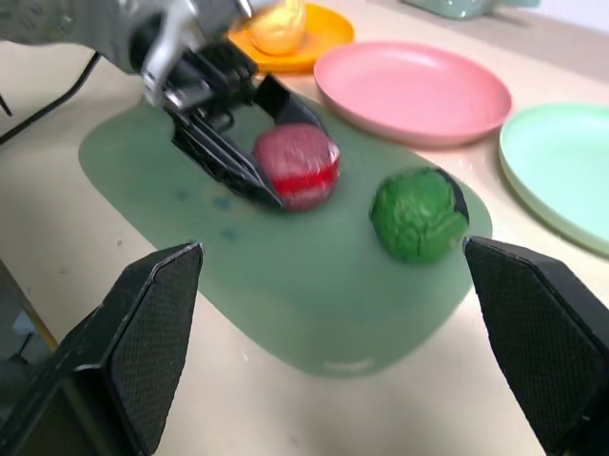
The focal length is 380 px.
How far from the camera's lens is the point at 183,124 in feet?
0.786

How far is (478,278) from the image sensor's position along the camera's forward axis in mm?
94

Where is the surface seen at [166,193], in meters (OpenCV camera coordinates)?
(-0.099, -0.026, 0.278)

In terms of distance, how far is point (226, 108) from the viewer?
269 mm

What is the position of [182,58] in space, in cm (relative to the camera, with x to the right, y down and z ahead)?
(-7.2, -10.4, 22.8)

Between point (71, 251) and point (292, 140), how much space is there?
160mm

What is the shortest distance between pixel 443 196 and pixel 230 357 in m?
0.151

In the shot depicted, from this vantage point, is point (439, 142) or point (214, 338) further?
point (439, 142)

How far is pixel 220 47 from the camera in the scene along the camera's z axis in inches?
9.84

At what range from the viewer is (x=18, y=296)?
221mm

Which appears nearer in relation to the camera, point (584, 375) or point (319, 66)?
point (584, 375)

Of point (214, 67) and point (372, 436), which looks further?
point (214, 67)

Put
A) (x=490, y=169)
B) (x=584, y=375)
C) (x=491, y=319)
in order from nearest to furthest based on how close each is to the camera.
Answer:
(x=584, y=375) → (x=491, y=319) → (x=490, y=169)

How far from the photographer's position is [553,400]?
0.067 meters

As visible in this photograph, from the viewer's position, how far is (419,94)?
39.0cm

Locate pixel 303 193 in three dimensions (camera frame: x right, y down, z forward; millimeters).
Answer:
(2, -23, 244)

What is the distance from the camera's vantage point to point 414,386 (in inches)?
7.51

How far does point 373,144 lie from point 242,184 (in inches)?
5.46

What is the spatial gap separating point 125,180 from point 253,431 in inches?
8.13

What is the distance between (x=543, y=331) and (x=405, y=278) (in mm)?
167

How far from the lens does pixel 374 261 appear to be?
0.243 metres

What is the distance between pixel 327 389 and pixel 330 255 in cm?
8.6

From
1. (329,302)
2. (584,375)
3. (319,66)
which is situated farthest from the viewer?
(319,66)
